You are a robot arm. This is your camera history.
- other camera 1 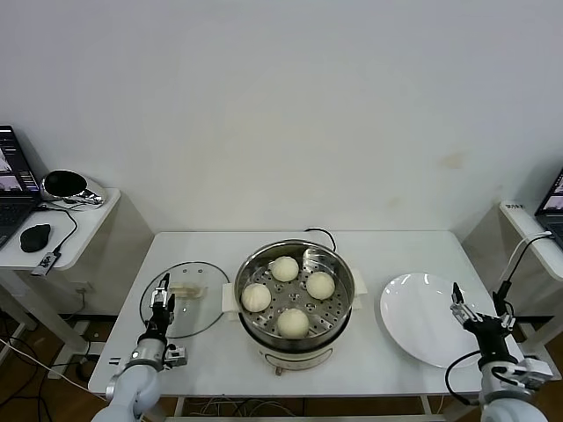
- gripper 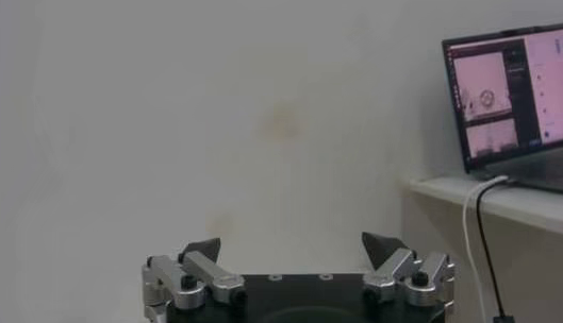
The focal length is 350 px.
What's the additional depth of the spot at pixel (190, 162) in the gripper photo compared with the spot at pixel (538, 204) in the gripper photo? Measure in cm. 16.3 cm
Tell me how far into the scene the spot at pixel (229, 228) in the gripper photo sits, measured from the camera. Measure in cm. 66.3 cm
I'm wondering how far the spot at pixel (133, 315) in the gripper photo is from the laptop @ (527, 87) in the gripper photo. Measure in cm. 89.2 cm
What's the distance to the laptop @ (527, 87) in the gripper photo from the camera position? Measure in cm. 71.7 cm
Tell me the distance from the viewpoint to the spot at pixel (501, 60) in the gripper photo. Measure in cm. 70.4 cm
